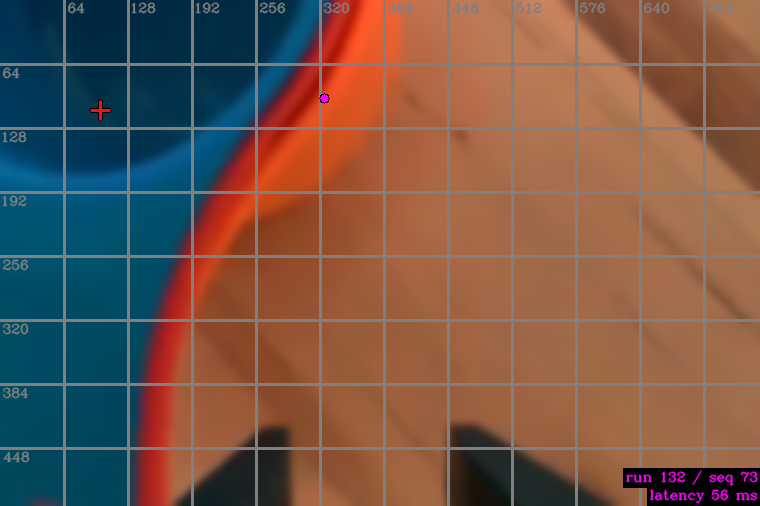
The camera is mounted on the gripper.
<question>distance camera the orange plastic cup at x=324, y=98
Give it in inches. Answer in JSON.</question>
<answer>{"value_in": 4}</answer>
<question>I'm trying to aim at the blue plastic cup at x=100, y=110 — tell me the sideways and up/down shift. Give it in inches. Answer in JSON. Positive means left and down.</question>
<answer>{"left_in": 2, "down_in": -2}</answer>
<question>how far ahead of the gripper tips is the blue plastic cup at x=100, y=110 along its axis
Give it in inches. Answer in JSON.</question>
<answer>{"value_in": 2}</answer>
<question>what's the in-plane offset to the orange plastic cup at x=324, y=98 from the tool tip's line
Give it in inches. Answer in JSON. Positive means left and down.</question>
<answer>{"left_in": 0, "down_in": -2}</answer>
